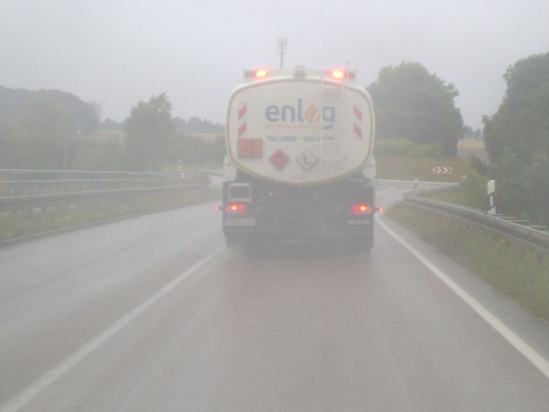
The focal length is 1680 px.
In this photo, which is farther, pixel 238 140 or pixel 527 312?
pixel 238 140

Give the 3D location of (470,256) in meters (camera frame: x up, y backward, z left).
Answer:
(-0.79, -26.57, -3.11)

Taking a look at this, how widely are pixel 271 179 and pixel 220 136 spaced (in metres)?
1.05

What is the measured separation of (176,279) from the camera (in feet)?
86.5

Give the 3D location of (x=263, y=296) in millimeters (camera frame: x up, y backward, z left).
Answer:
(-1413, -26331, 170)

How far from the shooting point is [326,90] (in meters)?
26.3

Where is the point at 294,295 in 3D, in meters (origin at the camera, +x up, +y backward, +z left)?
(-1.39, -26.36, -0.32)

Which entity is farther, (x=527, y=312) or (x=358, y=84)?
(x=358, y=84)

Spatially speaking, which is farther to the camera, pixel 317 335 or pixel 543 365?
pixel 317 335

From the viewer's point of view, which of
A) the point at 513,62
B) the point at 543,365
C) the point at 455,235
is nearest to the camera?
the point at 543,365

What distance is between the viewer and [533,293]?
767 inches

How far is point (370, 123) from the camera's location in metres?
26.4

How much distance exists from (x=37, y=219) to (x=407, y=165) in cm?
1042

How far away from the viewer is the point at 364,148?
26.3m

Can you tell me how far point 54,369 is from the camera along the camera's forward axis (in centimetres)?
1229

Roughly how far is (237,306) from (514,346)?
1258 centimetres

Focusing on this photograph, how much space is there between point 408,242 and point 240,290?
272 centimetres

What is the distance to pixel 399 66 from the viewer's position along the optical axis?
2624 centimetres

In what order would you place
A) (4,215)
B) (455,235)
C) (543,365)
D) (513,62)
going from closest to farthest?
1. (543,365)
2. (513,62)
3. (455,235)
4. (4,215)

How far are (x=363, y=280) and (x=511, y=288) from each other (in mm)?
6381

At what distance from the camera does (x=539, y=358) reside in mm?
13271

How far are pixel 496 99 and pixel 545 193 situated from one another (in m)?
22.8

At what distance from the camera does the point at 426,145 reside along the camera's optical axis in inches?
1030
